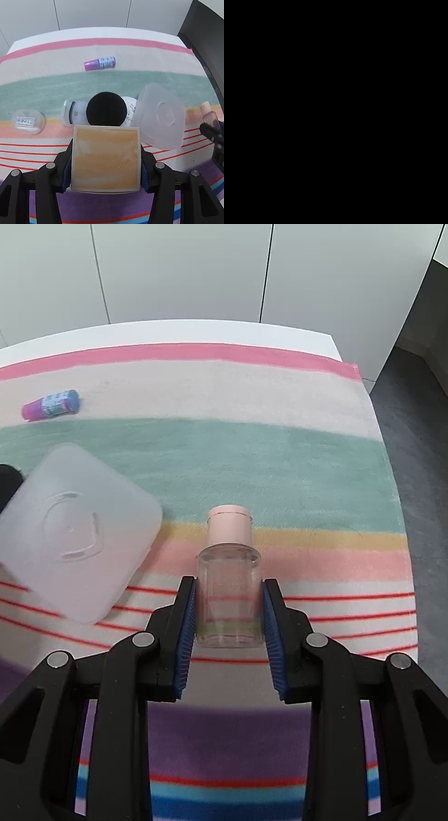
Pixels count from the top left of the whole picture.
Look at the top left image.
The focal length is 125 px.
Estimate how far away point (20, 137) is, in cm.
16.4
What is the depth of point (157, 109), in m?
0.15
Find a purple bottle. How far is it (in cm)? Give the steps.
Position in the image: (100, 64)
Opposite edges: (84, 66), (116, 61)
Span in pixels = sqrt((116 - 84)^2 + (66 - 61)^2) = 32 px
Real span: about 5.8 cm
Distance from the camera = focal length * real span / span in pixels = 125 * 5.8 / 32 = 22.7 cm
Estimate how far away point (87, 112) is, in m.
0.16
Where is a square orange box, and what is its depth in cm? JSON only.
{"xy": [106, 158], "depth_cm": 8.2}
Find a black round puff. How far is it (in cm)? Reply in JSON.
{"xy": [106, 112], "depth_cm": 16.1}
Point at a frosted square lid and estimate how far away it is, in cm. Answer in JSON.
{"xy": [162, 115], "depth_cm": 15.3}
